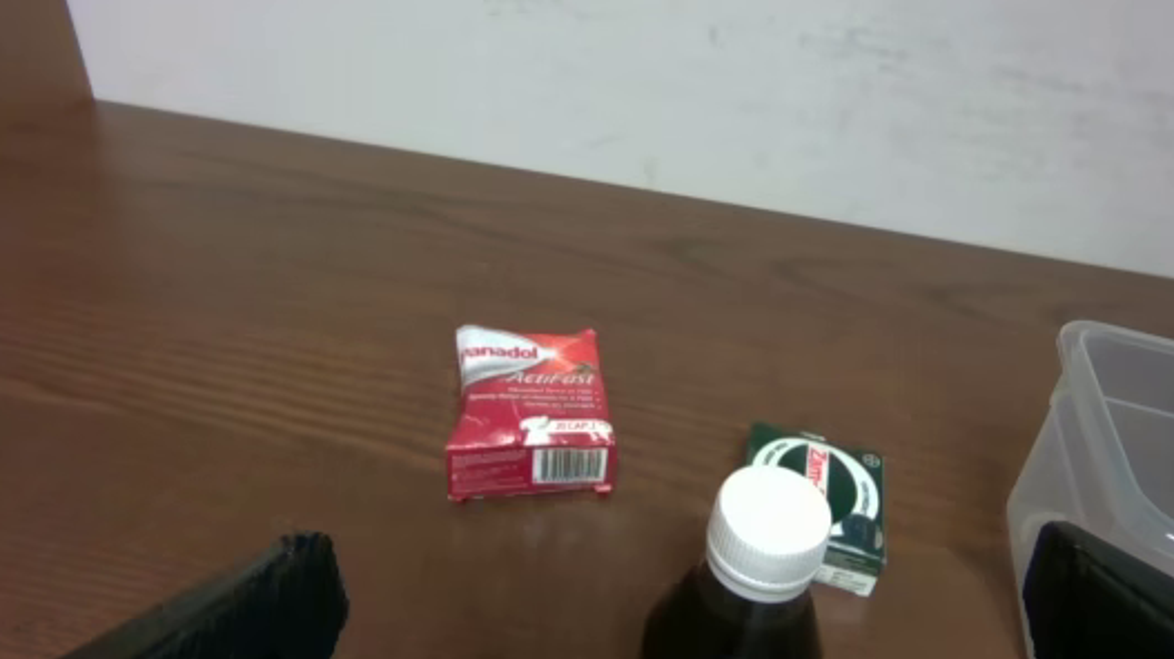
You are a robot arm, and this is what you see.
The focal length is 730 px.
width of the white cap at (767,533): 28 mm
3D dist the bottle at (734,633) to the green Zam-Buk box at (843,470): 145 mm
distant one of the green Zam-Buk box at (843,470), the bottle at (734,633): The green Zam-Buk box
